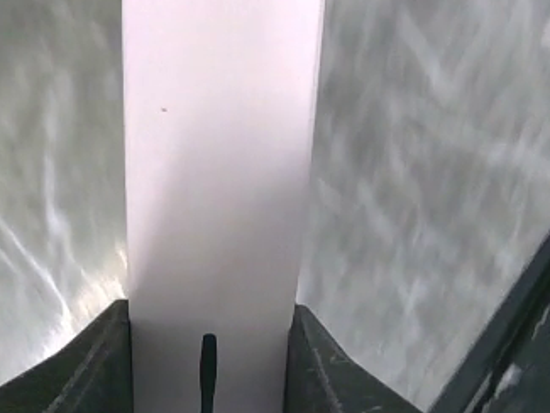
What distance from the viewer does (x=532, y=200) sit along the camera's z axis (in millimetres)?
436

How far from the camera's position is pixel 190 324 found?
12.8 cm

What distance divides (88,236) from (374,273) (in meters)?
0.182

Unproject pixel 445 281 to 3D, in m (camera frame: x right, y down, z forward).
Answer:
(0.109, 0.048, 0.427)

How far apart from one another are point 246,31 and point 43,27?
35.2 centimetres

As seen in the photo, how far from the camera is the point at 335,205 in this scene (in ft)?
1.395

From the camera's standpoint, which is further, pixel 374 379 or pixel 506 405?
pixel 506 405

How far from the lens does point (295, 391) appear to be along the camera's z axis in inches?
4.55

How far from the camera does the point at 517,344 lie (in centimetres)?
42.8

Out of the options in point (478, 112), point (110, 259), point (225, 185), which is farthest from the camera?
point (478, 112)

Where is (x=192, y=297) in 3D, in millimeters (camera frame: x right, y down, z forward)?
(-16, 17, 126)

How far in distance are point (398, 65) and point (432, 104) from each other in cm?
3.3

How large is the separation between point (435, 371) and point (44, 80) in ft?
1.016

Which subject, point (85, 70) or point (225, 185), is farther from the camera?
point (85, 70)

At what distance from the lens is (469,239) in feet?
1.413

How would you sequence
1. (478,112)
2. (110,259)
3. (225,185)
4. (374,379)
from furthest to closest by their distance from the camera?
1. (478,112)
2. (110,259)
3. (225,185)
4. (374,379)

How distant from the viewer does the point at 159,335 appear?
0.128 m

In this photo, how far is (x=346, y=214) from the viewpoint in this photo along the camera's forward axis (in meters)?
0.425

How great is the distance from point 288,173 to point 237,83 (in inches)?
0.71

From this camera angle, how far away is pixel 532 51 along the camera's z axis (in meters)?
0.445

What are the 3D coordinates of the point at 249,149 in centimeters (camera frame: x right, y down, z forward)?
(-0.5, -1.0, 11.6)

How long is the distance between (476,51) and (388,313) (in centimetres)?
18.0

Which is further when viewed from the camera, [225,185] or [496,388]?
[496,388]
